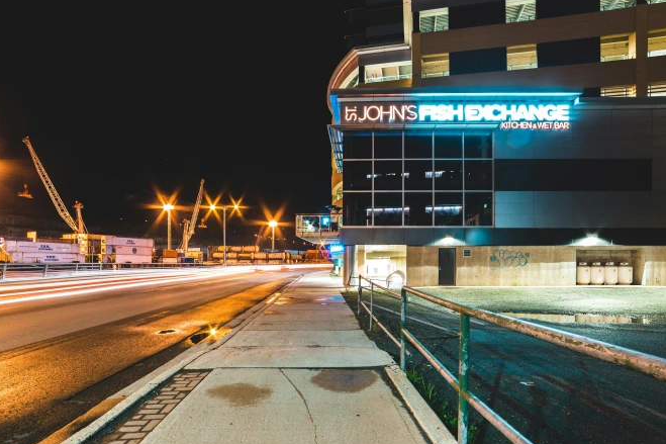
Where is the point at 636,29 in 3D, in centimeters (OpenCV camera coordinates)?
(1844, -1162, 2185)

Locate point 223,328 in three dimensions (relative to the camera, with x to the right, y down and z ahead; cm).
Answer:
(-264, 259, 858)

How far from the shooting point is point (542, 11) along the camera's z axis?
23068 mm

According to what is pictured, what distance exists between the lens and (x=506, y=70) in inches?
917

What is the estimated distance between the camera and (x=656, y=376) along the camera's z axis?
1267mm

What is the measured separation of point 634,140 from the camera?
798 inches

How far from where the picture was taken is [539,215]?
2019 centimetres

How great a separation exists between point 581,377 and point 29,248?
205 feet

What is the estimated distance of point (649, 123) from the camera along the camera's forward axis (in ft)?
66.5

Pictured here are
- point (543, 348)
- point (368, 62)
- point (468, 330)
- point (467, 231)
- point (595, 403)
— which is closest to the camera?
point (468, 330)

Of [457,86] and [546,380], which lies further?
[457,86]

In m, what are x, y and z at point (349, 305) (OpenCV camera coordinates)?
(0.59, 3.00, 12.52)

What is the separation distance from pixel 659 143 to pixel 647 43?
22.1 feet

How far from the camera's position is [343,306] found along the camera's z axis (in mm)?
11952

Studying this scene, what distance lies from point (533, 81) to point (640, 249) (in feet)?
39.3

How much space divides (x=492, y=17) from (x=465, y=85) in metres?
4.56

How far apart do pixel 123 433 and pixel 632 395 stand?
18.7ft

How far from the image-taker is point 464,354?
2588 mm

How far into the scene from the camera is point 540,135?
67.7 ft

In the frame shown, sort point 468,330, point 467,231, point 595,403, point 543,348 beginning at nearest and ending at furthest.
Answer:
point 468,330 < point 595,403 < point 543,348 < point 467,231

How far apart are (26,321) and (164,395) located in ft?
25.7

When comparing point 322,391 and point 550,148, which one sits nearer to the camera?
point 322,391

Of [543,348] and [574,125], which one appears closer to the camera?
[543,348]
